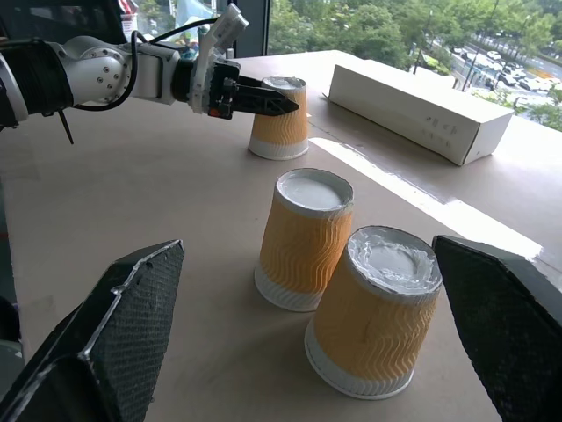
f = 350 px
[INFO] the white box measured width: 9.2 centimetres
[INFO] depth reading for the white box: 44.8 centimetres
